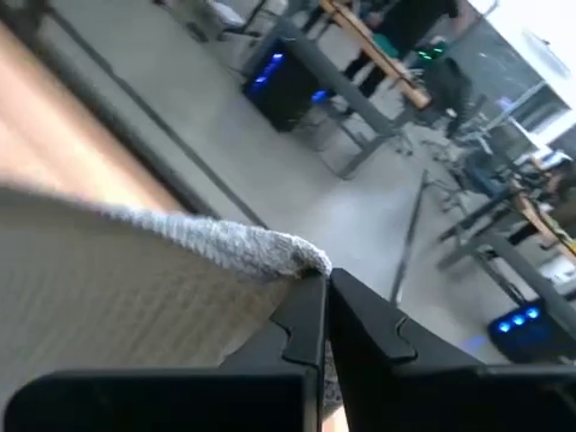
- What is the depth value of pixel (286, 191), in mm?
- roughly 2269 millimetres
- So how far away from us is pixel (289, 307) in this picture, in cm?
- roughly 7.9 centimetres
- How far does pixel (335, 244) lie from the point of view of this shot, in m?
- roughly 2.244 metres
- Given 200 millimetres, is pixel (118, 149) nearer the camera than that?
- no
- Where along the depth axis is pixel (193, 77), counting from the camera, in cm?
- roughly 242.7 centimetres
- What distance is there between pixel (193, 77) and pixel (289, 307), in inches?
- roughly 101.3 inches
